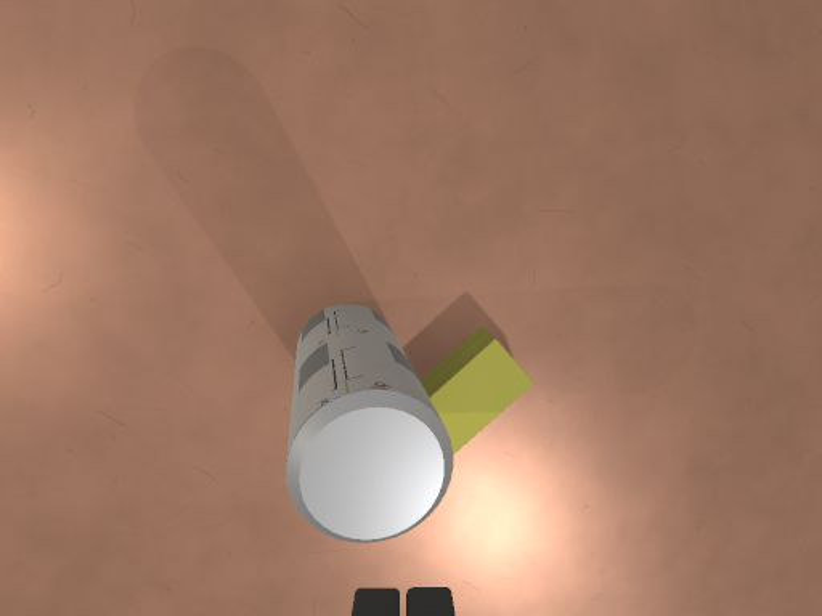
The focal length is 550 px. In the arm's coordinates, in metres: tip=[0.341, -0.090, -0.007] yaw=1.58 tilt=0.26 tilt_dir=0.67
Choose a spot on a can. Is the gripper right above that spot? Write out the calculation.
Can: at (362, 430)
Where the gripper would land: (363, 422)
Gap right in the picture ≈ 0.000 m
Gap up in the picture ≈ -0.002 m
Picture right, in the arm's axes = (cos(yaw), sin(yaw)) = (cos(1.58), sin(1.58)) = (-0.009, 1.000)
Picture up, in the arm's axes = (-sin(yaw), cos(yaw)) = (-1.000, -0.009)
Move = gap right × picture right + gap up × picture up = 0.000 × (-0.009, 1.000) + (-0.002) × (-1.000, -0.009) = (0.002, 0.000) m
New position = tip + move = (0.341, -0.090) + (0.002, 0.000) = (0.343, -0.090) m
Distance to move = √(0.002² + 0.000²) = 0.002 m
Lined up (within 0.02 m)? 0.002 < 0.02, so yes
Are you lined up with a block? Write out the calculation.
Block: at (474, 385)
Where the gripper would land: (363, 422)
Gap right in the picture ≈ 0.068 m
Gap up in the picture ≈ -0.033 m (measured parallel to the ground, though from here the point appears above the landing spot)
Picture right, in the arm's axes = (cos(yaw), sin(yaw)) = (cos(1.58), sin(1.58)) = (-0.009, 1.000)
Picture up, in the arm's axes = (-sin(yaw), cos(yaw)) = (-1.000, -0.009)
Move = gap right × picture right + gap up × picture up = 0.068 × (-0.009, 1.000) + (-0.033) × (-1.000, -0.009) = (0.032, 0.068) m
New position = tip + move = (0.341, -0.090) + (0.032, 0.068) = (0.373, -0.022) m
Distance to move = √(0.032² + 0.068²) = 0.075 m
Lined up (within 0.02 m)? 0.075 ≥ 0.02, so no
